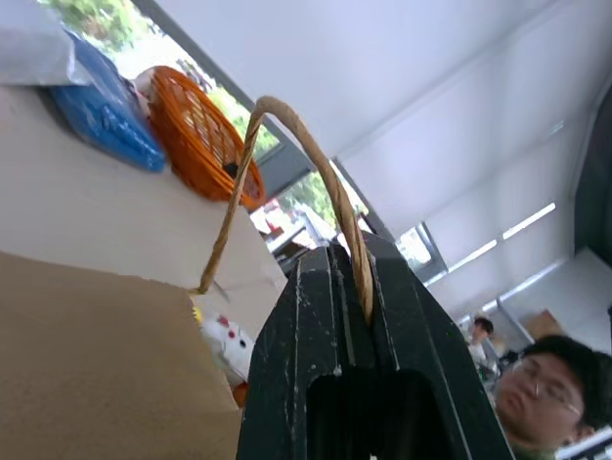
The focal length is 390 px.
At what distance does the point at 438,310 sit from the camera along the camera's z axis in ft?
0.21

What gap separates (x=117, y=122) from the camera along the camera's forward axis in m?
0.42

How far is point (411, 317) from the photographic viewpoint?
0.06 metres

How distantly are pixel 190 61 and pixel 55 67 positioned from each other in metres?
0.56

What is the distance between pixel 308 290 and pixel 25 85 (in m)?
0.47

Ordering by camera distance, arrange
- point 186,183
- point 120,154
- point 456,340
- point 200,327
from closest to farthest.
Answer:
1. point 456,340
2. point 200,327
3. point 120,154
4. point 186,183

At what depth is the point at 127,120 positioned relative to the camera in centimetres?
44.0

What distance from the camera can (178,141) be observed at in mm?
533

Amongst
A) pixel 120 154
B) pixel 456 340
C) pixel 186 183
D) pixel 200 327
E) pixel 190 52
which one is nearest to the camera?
pixel 456 340

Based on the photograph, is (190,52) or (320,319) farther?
(190,52)

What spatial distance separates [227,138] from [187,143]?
0.733 ft

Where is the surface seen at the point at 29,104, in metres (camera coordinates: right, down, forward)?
(-0.281, -0.128, 0.389)

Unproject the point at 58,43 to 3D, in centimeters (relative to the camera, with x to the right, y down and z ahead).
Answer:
(-23.4, -17.7, 36.0)

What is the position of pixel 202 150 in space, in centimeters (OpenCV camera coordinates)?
(-14.1, -11.0, 53.0)

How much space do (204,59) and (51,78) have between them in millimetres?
490

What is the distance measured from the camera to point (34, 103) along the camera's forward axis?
1.304 feet

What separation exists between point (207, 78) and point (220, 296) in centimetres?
61.9

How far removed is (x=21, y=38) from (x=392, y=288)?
15.87 inches

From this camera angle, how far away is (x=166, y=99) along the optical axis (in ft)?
1.72

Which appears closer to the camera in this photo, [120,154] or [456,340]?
[456,340]

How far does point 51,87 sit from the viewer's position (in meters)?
0.40

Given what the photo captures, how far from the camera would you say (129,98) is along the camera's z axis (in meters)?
0.48

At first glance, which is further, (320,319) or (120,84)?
(120,84)
